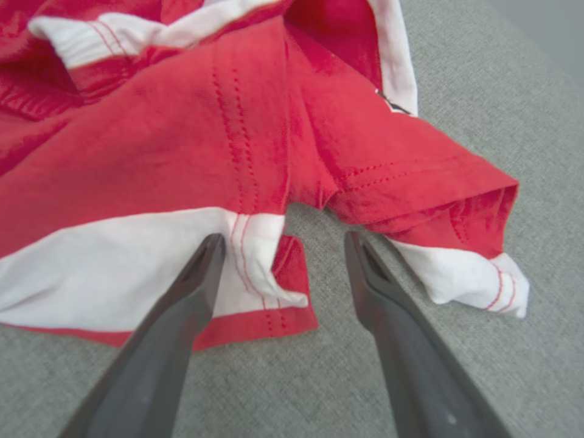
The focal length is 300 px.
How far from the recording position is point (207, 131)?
0.268 ft

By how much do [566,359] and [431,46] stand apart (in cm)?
17.1

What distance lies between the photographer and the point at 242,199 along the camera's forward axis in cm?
9.0

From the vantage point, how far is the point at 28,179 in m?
0.077

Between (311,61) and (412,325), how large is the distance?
0.096 meters

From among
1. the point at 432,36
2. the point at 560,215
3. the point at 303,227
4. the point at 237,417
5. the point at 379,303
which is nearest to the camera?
the point at 379,303

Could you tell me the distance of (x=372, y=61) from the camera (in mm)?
125

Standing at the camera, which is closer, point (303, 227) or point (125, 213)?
point (125, 213)

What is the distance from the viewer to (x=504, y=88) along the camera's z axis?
0.183 metres

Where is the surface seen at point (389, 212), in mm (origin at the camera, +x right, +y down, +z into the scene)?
(33, -2, 104)

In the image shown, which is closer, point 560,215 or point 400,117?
point 400,117

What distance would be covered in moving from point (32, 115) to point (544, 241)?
22.3cm

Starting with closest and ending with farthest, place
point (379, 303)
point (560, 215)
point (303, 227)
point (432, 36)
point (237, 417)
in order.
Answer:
point (379, 303) → point (237, 417) → point (303, 227) → point (560, 215) → point (432, 36)

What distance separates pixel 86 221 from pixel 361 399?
111mm

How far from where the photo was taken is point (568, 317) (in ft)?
0.460

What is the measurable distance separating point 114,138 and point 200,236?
38 millimetres

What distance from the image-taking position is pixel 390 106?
0.116 m

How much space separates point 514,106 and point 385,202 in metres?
0.136

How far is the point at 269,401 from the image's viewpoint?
4.08 inches

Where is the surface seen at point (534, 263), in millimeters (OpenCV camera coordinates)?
(112, 21, 144)

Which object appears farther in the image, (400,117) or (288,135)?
(400,117)

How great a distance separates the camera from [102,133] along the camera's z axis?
77 mm

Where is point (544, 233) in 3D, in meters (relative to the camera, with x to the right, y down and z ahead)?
(0.122, 0.007, 0.152)
